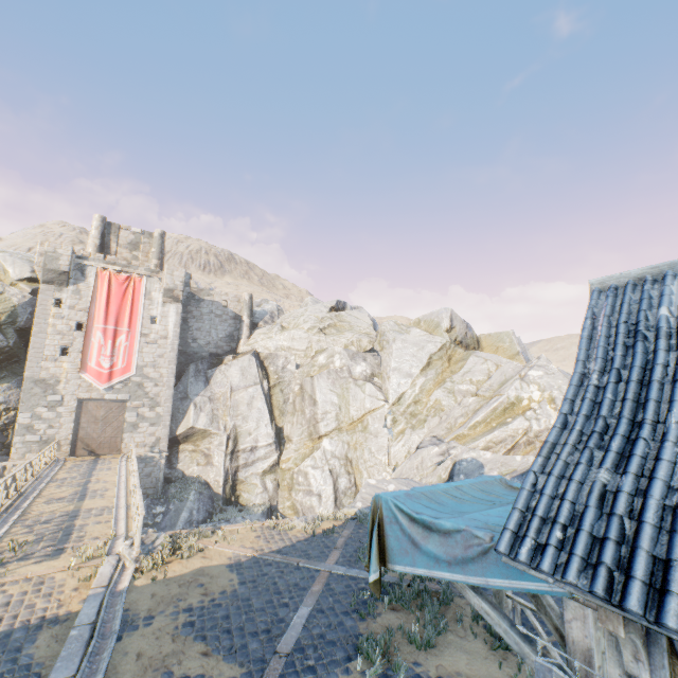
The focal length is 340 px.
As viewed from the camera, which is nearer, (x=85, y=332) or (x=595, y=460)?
(x=595, y=460)

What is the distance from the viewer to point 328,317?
3516cm

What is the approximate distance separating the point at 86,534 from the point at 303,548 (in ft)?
23.3

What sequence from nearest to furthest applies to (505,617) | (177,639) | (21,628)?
1. (505,617)
2. (177,639)
3. (21,628)

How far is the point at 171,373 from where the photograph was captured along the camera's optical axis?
88.7 ft

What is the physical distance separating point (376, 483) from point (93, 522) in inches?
436

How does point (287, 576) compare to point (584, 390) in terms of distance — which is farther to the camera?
point (287, 576)

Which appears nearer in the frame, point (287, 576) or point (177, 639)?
point (177, 639)

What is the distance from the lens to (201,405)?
28359 mm

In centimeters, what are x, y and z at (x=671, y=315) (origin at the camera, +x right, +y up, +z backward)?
(363, 26, -370)

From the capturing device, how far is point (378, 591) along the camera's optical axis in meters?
5.51

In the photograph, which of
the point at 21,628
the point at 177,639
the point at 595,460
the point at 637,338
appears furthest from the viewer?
the point at 21,628

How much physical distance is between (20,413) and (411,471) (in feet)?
82.6

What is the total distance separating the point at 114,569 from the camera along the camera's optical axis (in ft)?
29.1

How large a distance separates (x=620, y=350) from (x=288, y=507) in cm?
2509

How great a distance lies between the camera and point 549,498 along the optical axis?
9.91 ft

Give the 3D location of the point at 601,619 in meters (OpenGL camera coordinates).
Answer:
(1.86, -1.99, -2.41)

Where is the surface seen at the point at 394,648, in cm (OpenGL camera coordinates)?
(105, -585, -640)

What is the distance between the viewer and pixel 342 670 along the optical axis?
235 inches

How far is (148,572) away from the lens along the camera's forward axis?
9016 millimetres

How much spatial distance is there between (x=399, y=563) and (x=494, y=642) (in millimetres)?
3431

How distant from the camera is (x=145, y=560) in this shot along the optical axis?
9305 mm

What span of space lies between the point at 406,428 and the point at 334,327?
1419 centimetres
